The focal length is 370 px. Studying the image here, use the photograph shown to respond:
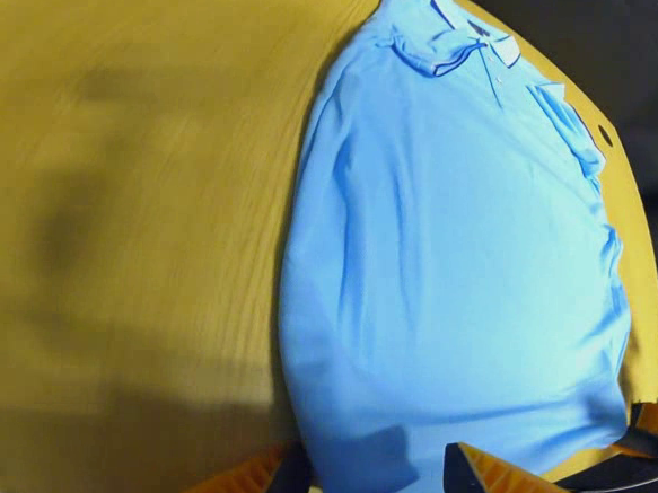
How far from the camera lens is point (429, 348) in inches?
6.36

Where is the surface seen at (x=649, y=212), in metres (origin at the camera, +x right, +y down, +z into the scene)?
(0.826, -0.143, 0.682)

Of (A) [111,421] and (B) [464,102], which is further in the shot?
(B) [464,102]

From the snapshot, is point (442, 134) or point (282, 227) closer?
point (282, 227)

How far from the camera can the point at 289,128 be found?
0.171 m

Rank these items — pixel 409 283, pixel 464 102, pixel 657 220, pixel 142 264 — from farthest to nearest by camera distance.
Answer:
pixel 657 220 > pixel 464 102 > pixel 409 283 > pixel 142 264

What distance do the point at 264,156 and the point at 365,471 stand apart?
0.156 meters

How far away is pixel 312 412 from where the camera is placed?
120 millimetres

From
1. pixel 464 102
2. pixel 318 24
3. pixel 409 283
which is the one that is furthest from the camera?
pixel 464 102

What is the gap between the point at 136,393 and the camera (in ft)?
0.333

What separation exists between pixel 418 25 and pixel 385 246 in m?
0.286

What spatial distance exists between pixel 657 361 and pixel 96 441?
2.373 feet

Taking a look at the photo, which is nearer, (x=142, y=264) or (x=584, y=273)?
(x=142, y=264)

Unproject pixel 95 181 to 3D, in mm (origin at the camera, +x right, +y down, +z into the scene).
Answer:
(-92, -32, 118)

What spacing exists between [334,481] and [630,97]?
0.920 metres

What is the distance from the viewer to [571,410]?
20.1 cm

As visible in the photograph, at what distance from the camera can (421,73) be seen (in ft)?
0.809

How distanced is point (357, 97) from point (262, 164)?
0.077 meters

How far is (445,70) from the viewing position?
258 millimetres

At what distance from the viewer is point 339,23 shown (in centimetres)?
23.2

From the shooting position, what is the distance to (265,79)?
177 millimetres

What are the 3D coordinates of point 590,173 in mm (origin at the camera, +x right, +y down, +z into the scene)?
(321, -120, 367)

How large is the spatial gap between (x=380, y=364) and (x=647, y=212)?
98.6 cm
